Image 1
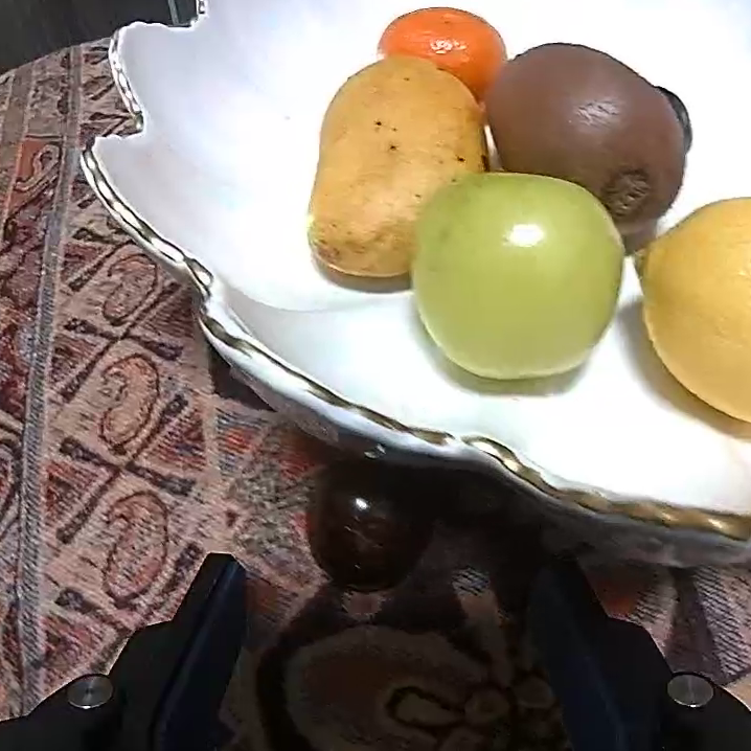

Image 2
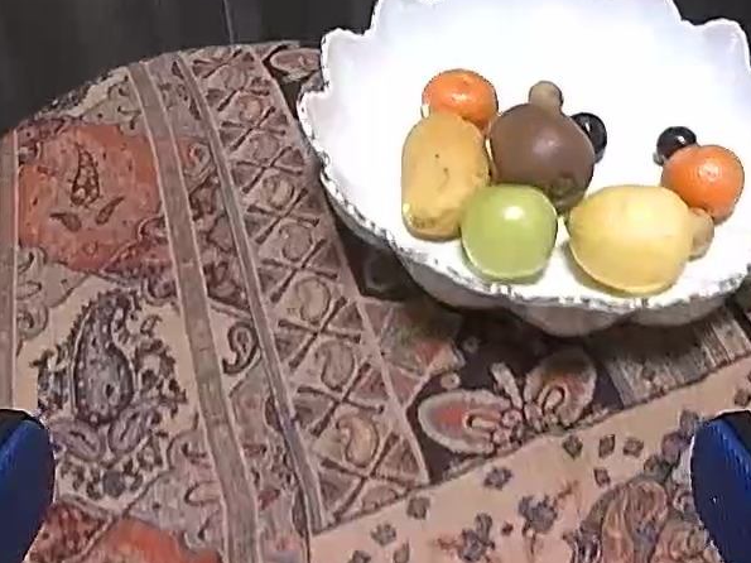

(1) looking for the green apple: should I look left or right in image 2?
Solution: right
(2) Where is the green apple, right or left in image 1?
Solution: right
